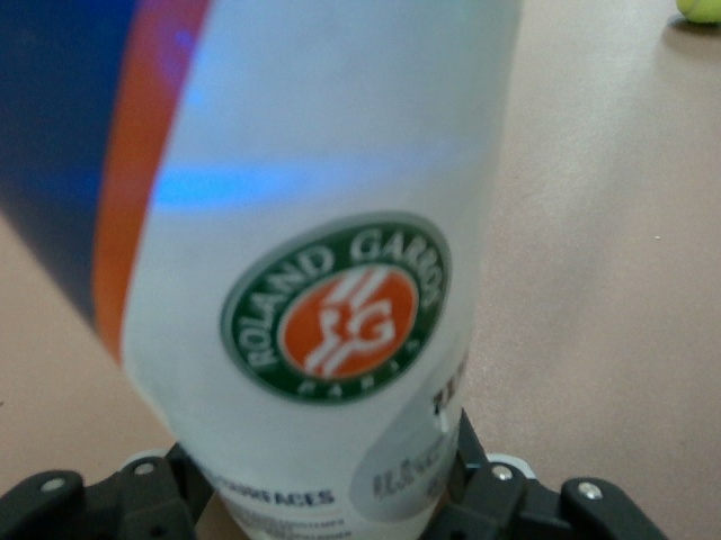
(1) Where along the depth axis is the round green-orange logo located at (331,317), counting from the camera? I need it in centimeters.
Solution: About 7.1 cm.
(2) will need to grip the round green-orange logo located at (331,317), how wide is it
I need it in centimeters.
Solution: About 4.0 cm.
